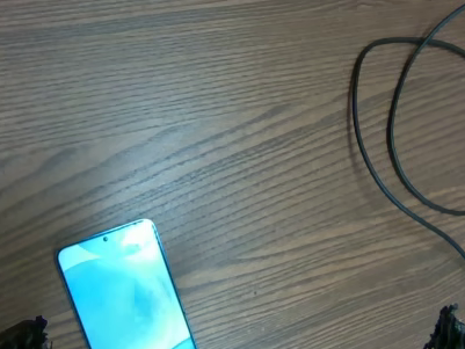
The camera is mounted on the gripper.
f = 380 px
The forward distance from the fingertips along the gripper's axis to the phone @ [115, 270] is 0.163 m.
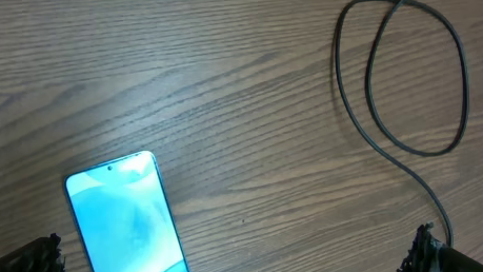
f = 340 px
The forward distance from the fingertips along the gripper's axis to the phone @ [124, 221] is 0.153 m.
